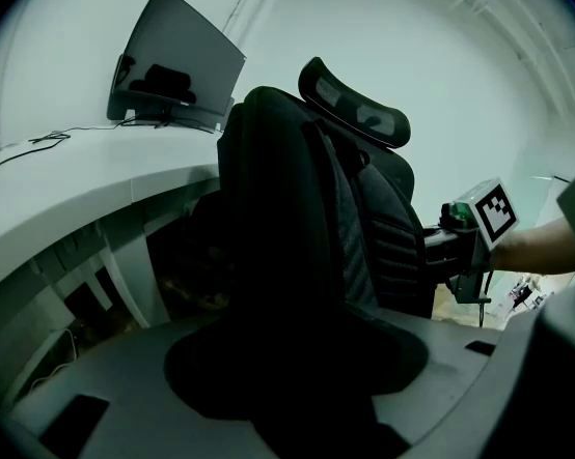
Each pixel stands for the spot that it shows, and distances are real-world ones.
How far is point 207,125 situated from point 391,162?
102.6cm

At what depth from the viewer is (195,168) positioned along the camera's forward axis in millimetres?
171

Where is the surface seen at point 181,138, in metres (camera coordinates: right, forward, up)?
(-0.285, 0.341, 0.240)

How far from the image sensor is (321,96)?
316 mm

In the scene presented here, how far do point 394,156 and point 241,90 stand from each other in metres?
1.310

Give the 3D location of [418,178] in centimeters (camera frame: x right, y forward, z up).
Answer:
(125.8, 118.5, 49.7)

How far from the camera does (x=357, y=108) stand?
0.363 metres

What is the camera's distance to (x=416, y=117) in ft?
3.141

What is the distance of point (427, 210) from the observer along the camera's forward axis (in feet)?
4.230

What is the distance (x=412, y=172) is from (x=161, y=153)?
67.0 centimetres

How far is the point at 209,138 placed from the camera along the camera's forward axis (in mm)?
483

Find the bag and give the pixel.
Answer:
[277,204]

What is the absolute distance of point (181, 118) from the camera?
60.4 centimetres

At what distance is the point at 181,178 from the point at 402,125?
23.06 inches

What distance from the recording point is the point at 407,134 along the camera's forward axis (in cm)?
36.6
